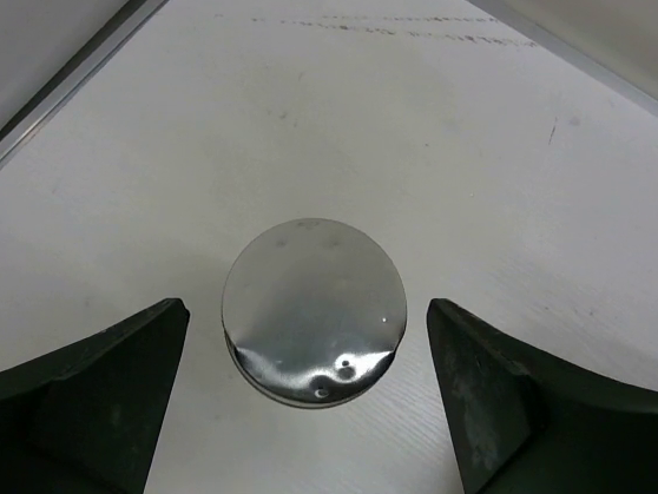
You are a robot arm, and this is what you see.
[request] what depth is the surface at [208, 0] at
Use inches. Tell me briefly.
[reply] The surface at [208, 0] sits 13.7 in from the camera.
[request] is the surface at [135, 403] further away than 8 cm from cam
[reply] Yes.
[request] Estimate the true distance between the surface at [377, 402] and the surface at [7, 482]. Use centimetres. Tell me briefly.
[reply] Straight-line distance, the surface at [377, 402] to the surface at [7, 482]: 23.4 cm.
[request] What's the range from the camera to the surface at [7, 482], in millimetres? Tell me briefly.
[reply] The surface at [7, 482] appears at a camera distance of 66 mm.
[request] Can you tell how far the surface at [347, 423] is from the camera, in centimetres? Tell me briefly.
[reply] The camera is separated from the surface at [347, 423] by 27.3 cm.
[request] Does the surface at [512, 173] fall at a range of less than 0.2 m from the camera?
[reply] No.
